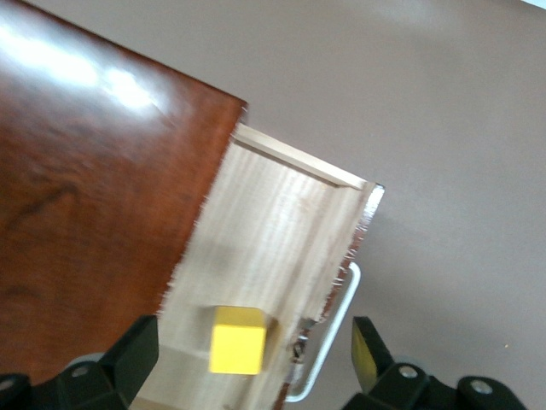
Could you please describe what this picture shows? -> A robot gripper's dark fingers are seen at the bottom edge, over an open wooden drawer that holds a yellow block and extends from a glossy reddish-brown cabinet above a plain grey surface.
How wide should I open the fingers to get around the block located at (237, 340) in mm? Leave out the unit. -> 52
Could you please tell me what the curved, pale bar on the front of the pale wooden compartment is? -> It is a drawer handle.
